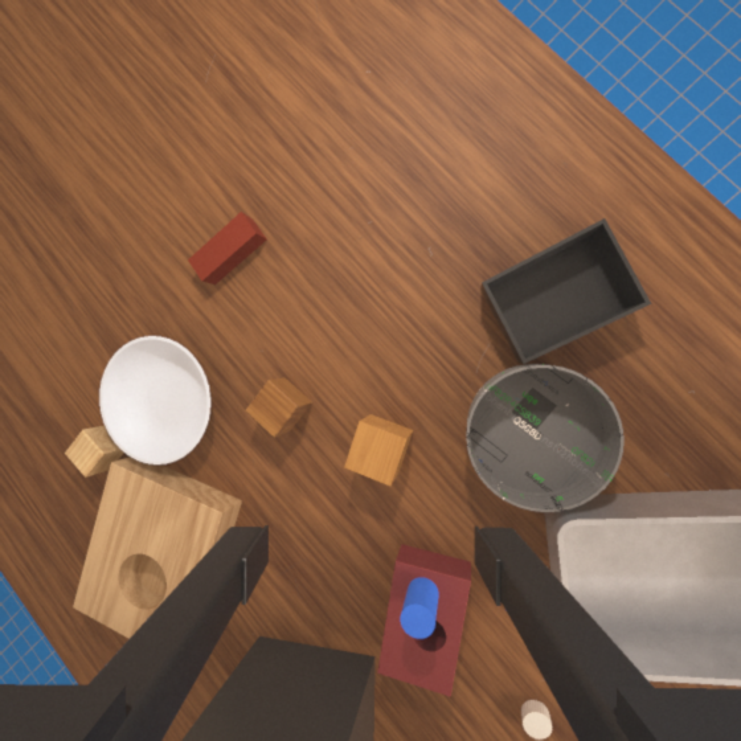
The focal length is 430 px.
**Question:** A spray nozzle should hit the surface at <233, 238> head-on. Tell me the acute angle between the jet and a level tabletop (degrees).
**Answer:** 90

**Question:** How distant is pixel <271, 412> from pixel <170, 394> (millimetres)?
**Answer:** 129

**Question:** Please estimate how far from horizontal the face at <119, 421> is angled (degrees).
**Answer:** 52

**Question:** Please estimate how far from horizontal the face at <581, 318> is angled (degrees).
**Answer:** 0

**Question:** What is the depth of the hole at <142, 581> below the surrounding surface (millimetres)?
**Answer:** 24

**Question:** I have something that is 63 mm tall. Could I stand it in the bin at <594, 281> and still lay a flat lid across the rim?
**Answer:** Nope

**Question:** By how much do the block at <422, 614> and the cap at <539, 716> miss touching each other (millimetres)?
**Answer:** 63

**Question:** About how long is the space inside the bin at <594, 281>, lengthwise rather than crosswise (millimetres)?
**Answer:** 89

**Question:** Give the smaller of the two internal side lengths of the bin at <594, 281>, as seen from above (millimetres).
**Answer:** 63

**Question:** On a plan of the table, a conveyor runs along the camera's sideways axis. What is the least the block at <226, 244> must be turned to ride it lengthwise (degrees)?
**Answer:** 36

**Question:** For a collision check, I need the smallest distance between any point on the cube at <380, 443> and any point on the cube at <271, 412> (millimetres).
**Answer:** 55

